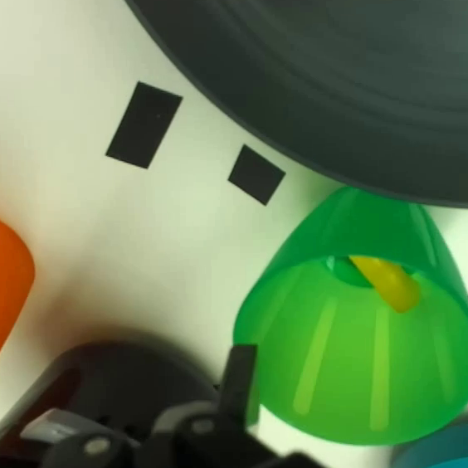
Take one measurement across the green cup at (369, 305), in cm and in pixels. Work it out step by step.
True size ≈ 8.9 cm
Edges: (334, 441), (397, 200)
Apparent size = √((397 − 334)² + (441 − 200)²) = 249 px
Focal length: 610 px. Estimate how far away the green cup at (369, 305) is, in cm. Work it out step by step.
Distance = focal length × true size ÷ apparent size = 610 × 8.9 ÷ 249 = 21.8 cm
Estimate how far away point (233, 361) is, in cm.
14.4
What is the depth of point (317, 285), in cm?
25.5
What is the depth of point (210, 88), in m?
0.194
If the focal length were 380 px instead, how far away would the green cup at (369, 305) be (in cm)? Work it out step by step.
Distance = focal length × true size ÷ apparent size = 380 × 8.9 ÷ 249 = 13.6 cm
